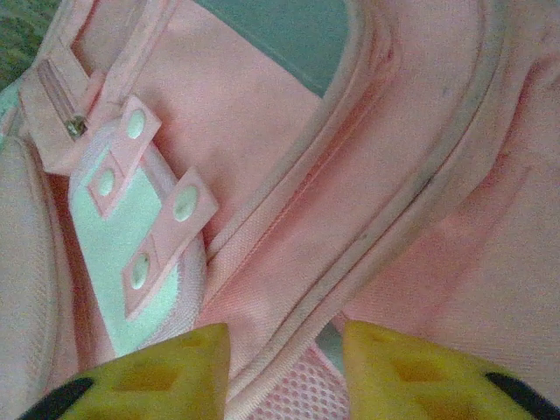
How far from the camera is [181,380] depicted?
0.064 m

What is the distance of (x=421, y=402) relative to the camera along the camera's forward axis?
0.057 meters

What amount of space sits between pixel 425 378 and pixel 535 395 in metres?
0.019

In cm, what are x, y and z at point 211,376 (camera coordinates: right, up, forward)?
(-1.5, -3.6, 7.2)

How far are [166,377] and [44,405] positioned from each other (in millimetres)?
21

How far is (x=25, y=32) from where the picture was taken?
1.294 feet

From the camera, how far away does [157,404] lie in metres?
0.057

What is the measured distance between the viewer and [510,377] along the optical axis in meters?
0.062

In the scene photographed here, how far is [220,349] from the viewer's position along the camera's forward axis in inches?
3.23

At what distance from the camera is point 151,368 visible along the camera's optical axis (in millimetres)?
71

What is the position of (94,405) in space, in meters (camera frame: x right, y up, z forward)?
(-0.031, -0.033, 0.056)

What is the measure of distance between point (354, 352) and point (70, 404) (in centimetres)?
5.7

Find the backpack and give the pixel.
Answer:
(350,176)

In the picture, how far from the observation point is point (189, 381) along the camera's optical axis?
0.206 feet
